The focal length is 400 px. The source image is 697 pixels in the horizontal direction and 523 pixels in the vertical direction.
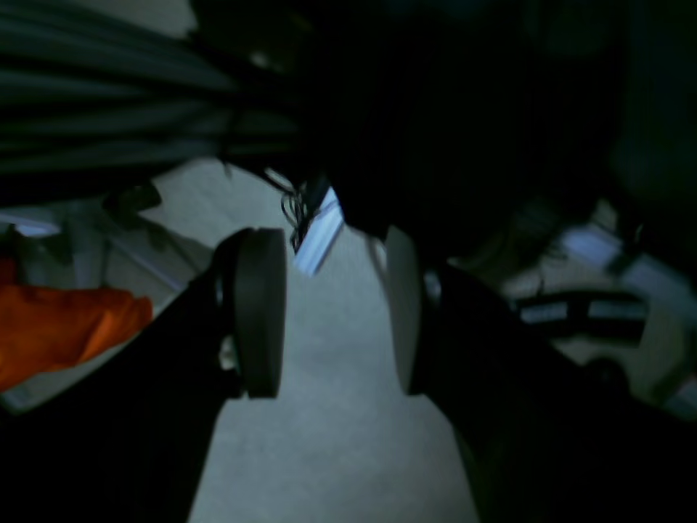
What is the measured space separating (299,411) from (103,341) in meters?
0.819

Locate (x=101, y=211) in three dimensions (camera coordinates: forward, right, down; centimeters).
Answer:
(137.2, -87.9, -17.9)

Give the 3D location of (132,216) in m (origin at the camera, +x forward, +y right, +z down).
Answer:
(1.344, -0.750, -0.157)

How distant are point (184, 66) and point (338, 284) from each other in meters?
1.004

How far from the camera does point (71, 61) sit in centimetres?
16.1

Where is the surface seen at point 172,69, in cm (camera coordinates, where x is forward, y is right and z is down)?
(21.3, -9.7, -10.5)

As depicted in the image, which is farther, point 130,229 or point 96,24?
point 130,229

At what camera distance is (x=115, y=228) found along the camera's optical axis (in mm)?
1382

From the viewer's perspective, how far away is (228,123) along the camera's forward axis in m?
0.281

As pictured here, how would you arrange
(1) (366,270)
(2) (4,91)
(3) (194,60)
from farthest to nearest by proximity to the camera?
(1) (366,270), (3) (194,60), (2) (4,91)

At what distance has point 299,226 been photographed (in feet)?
3.916

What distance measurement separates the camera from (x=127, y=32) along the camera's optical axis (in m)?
0.192

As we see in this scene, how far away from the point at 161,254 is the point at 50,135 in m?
1.301

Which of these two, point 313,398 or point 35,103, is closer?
point 35,103

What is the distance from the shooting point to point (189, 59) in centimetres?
22.8

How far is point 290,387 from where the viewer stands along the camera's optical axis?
137.5 cm

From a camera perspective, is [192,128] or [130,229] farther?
[130,229]

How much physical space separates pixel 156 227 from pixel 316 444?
3.104 ft

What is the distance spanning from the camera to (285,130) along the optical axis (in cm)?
35.1

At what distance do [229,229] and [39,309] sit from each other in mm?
663

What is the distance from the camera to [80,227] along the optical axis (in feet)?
4.669

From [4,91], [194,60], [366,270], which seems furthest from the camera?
[366,270]
